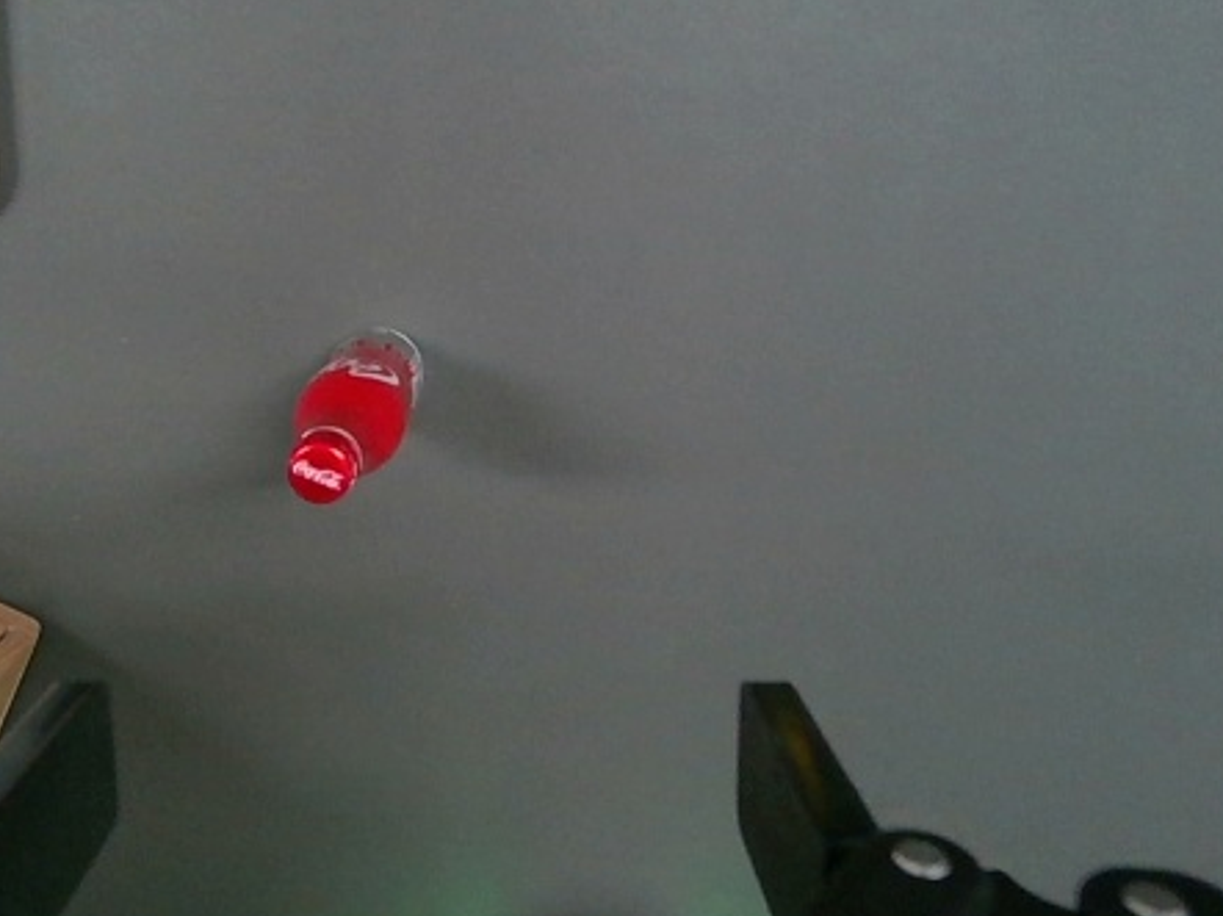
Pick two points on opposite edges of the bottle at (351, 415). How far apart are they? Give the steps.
Real size ≈ 5.0 cm
Opposite edges: (302, 391), (399, 439)
Size in the image = √((399 - 302)² + (439 - 391)²) = 108 px
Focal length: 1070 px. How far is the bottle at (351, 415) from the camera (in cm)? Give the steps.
Distance = focal length × real size / size in the image = 1070 × 5.0 / 108 = 49.5 cm
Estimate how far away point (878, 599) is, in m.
0.644
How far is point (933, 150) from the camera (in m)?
0.594
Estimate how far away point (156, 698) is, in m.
0.660
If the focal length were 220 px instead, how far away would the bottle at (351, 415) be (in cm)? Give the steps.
Distance = focal length × real size / size in the image = 220 × 5.0 / 108 = 10.2 cm
